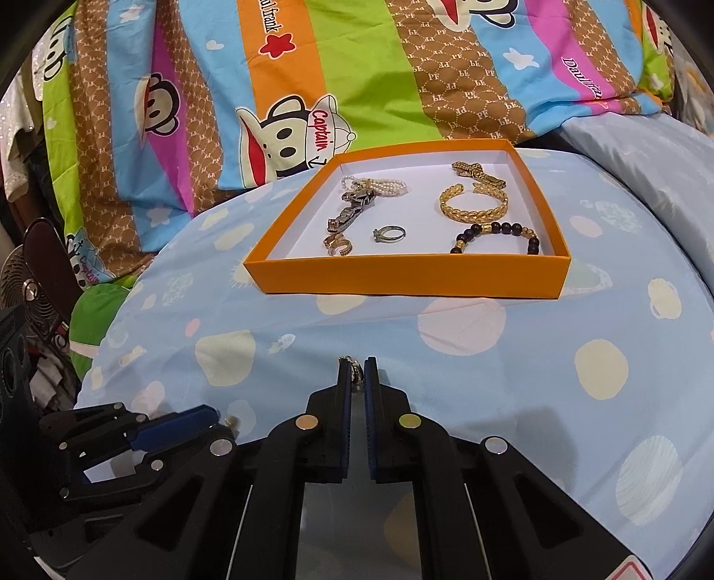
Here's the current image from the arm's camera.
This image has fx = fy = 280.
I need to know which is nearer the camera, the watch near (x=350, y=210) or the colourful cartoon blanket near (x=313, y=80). the watch
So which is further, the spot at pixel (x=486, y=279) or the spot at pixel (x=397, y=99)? the spot at pixel (x=397, y=99)
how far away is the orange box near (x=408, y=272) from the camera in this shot 5.9 in
